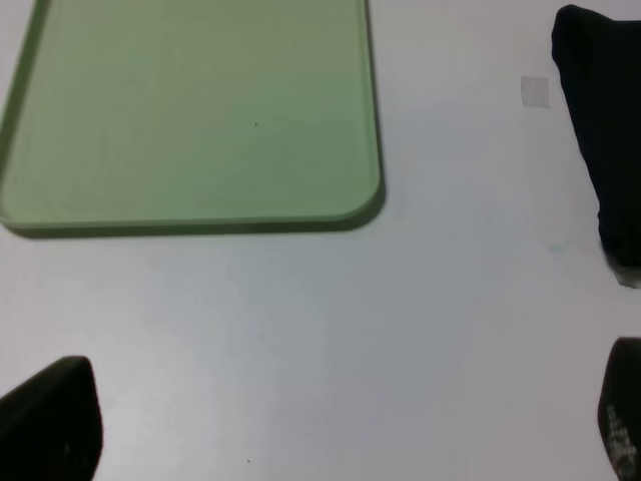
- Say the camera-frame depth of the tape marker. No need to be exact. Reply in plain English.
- From the lens, the tape marker is about 45 centimetres away.
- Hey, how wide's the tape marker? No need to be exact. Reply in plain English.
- The physical width of the tape marker comes out to 2 centimetres.
